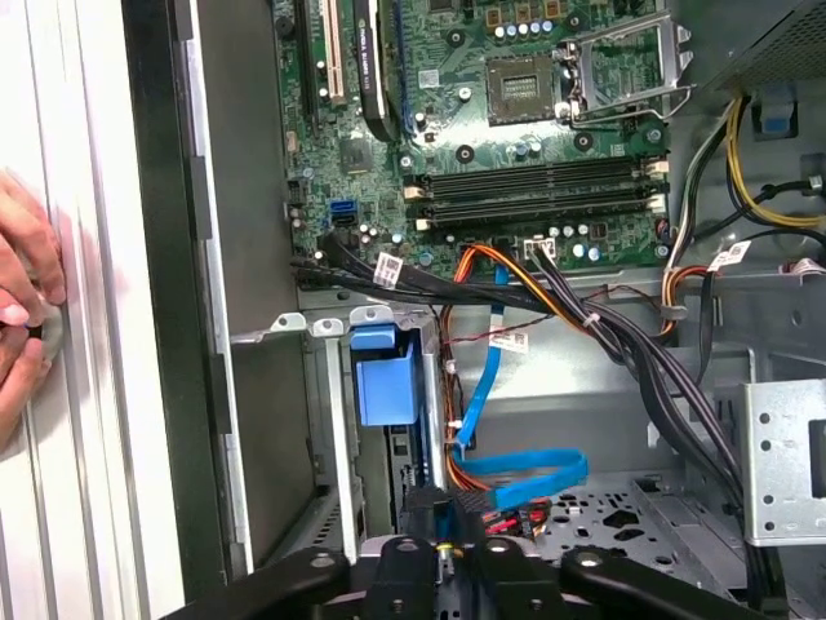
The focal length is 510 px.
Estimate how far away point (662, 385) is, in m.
0.242
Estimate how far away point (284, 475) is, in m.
0.301
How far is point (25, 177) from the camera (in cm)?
39.1
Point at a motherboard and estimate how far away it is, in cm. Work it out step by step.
Position in the image: (436, 134)
Endpoints: (285, 138), (666, 138)
Size in pixels = 666 - 285 = 381 px
Real size ≈ 24.7 cm
Depth = focal length · real size / size in pixels = 510 · 24.7 / 381 = 33.1 cm
